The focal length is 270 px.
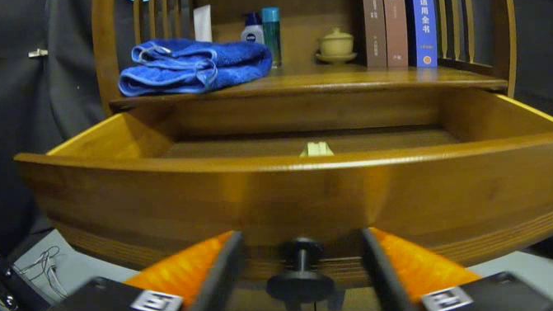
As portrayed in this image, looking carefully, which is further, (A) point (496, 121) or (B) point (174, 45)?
(B) point (174, 45)

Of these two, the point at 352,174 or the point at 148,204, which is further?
the point at 148,204

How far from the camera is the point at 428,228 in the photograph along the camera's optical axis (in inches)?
5.79

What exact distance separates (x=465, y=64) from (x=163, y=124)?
50.6 centimetres

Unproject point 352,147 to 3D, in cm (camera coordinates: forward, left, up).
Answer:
(37.2, -10.7, 1.2)

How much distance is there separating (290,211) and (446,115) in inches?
14.12

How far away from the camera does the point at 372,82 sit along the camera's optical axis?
0.273 m

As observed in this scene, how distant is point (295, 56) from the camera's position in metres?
0.582

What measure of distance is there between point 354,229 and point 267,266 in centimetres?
6.7

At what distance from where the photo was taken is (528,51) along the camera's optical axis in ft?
1.646

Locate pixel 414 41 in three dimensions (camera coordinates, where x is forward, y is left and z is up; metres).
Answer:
(0.378, -0.233, 0.219)

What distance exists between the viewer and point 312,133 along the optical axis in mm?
433

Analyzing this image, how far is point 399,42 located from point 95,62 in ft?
1.575

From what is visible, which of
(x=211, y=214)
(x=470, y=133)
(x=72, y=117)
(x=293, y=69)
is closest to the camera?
(x=211, y=214)

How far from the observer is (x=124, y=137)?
0.323m

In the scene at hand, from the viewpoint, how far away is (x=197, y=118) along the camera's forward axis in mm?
456

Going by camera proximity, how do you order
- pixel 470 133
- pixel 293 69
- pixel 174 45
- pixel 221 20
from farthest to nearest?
pixel 221 20 → pixel 293 69 → pixel 174 45 → pixel 470 133

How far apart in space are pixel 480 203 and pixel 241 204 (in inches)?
5.91

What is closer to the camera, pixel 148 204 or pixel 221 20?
pixel 148 204

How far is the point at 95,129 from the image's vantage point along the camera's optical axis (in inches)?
10.39

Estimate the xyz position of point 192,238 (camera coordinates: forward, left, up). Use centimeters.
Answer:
(16.8, 5.7, -6.5)

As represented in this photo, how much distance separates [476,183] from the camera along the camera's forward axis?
0.130 meters

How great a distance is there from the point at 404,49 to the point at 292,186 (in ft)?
1.319
